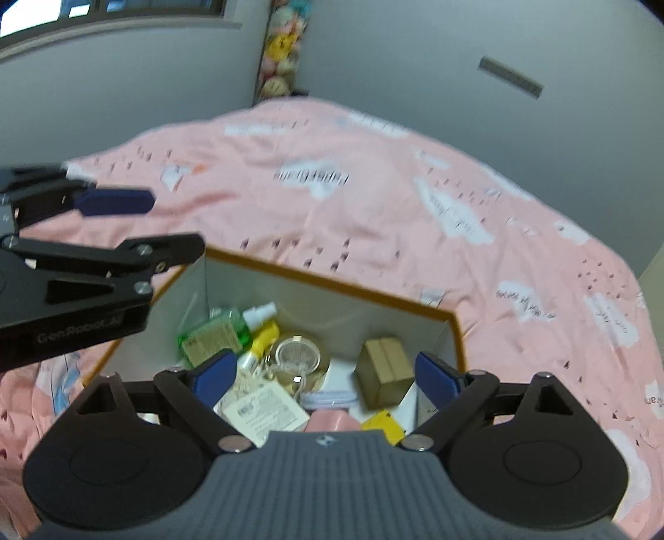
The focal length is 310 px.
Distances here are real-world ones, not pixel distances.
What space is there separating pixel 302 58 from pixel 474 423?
235.7 cm

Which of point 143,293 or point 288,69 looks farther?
point 288,69

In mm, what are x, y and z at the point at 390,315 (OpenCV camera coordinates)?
(67, 38, 336)

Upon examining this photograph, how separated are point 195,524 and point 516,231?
91.7 cm

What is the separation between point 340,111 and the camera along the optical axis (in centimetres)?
116.0

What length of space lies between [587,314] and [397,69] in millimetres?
1785

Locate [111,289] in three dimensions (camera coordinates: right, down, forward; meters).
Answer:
(-0.077, 0.003, 0.092)

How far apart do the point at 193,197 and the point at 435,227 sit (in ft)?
1.523

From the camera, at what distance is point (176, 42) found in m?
1.116

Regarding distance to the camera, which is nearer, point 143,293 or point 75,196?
point 143,293

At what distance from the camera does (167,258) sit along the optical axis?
13.6cm

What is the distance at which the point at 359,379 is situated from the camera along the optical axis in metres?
0.347

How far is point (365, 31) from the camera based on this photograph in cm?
151.6

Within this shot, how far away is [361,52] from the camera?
162.0cm

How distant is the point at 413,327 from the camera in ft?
1.103

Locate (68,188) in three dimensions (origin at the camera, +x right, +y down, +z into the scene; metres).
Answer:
(-0.140, -0.050, 0.118)

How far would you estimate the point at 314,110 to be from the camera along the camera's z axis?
1083 millimetres

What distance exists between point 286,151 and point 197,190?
0.855ft

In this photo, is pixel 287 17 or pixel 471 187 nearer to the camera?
pixel 471 187

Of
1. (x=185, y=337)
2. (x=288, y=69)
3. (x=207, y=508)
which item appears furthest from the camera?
(x=288, y=69)

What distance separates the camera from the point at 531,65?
1.218m

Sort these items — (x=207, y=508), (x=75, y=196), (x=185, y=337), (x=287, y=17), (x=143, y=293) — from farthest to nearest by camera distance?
(x=287, y=17)
(x=185, y=337)
(x=75, y=196)
(x=143, y=293)
(x=207, y=508)

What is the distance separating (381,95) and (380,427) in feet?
6.640
